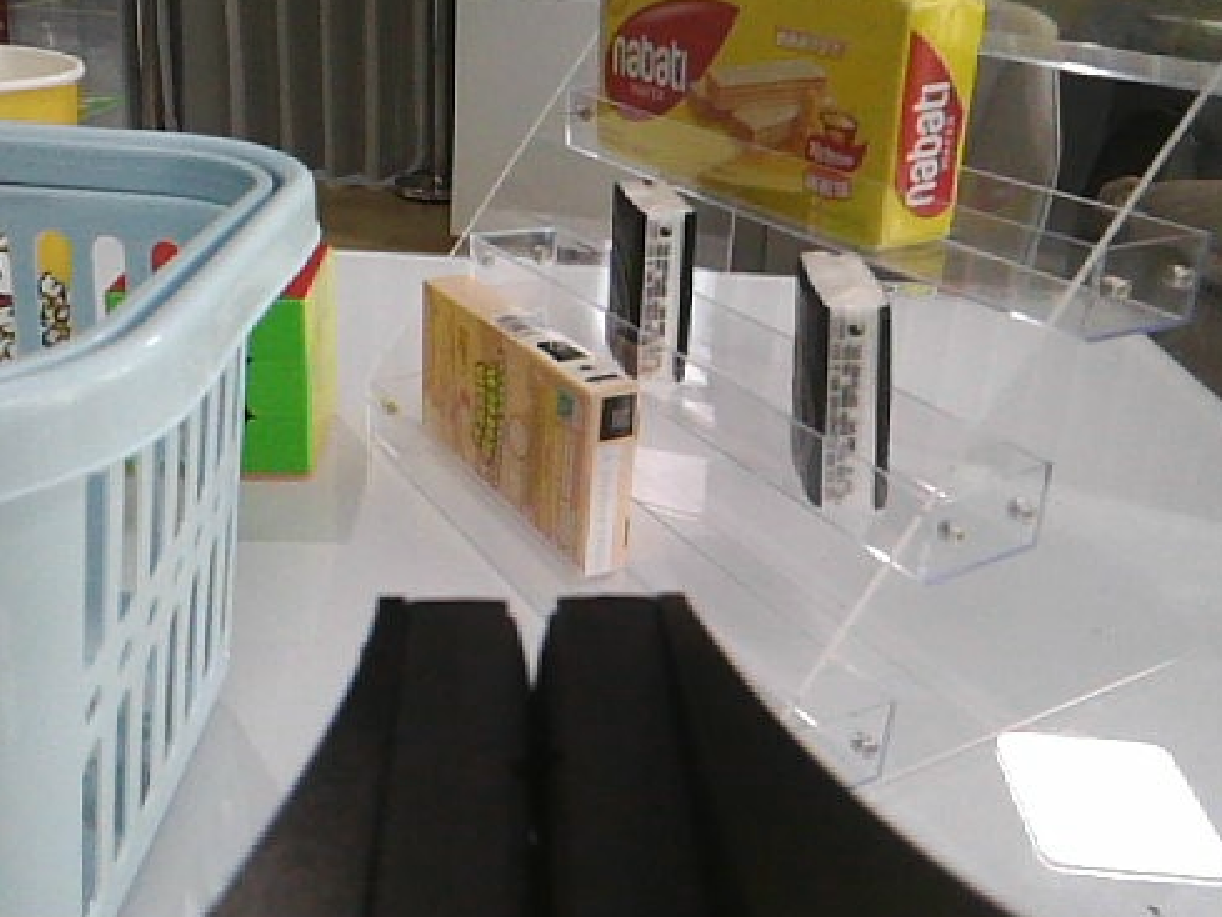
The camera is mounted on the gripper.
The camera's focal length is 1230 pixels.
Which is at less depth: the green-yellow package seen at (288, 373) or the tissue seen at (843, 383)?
Looks like the tissue.
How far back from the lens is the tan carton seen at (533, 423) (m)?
The depth is 0.514 m.
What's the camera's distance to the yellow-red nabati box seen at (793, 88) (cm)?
Approximately 47.9 cm.
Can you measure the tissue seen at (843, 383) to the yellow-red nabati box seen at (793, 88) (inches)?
It comes to 5.5 in.
